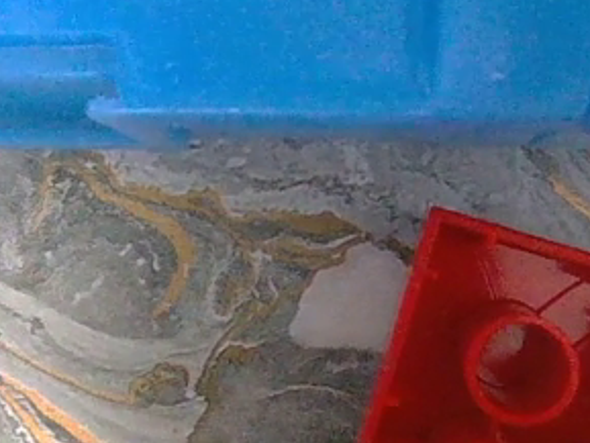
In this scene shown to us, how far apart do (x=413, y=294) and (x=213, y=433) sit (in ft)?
0.141

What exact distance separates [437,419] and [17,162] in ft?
0.247

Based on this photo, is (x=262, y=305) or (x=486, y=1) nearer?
(x=486, y=1)

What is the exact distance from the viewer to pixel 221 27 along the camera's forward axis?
2.55 inches

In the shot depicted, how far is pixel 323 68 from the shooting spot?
6.4 centimetres

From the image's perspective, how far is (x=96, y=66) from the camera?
0.067 metres

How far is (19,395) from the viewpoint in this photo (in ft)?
0.415

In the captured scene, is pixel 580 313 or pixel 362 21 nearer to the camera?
pixel 362 21

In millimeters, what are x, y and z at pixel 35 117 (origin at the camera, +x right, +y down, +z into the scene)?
(-31, -12, 93)

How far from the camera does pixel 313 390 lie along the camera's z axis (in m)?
0.121

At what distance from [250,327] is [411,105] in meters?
0.066

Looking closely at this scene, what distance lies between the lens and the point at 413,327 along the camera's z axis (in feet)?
0.350

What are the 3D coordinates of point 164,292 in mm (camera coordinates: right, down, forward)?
(-20, 11, 124)

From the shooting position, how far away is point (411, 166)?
119 mm

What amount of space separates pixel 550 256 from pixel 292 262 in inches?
1.51

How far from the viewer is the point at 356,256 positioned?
0.395ft

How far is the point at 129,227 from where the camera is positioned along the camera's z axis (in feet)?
0.408

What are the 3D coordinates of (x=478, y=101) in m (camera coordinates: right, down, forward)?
(0.014, -0.010, 0.063)

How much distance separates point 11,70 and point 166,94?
1.6cm

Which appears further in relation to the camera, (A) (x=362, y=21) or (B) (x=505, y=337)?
(B) (x=505, y=337)
